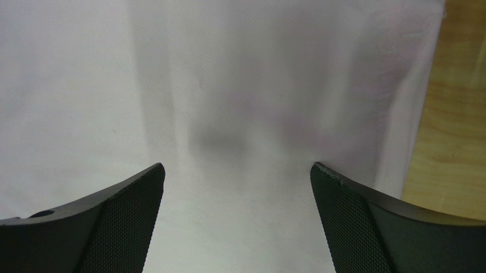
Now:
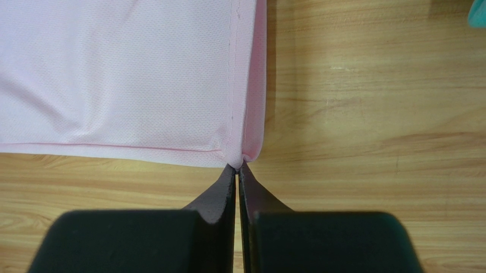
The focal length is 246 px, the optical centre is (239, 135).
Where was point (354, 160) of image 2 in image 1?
out of view
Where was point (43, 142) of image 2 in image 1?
out of view
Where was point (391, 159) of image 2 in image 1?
out of view
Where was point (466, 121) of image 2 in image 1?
out of view
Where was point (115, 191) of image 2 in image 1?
out of view
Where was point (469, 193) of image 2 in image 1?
out of view
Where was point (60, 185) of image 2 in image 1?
out of view
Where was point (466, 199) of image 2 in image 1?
out of view
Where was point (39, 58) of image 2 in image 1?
out of view
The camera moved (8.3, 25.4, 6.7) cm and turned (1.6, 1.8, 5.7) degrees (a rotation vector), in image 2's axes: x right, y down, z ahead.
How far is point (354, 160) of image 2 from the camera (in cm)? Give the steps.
In image 1: out of view, so can't triangulate
Depth by eye ≈ 15.1 cm
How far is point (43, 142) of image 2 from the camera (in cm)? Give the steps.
In image 1: out of view, so can't triangulate
Depth by eye ≈ 19.9 cm
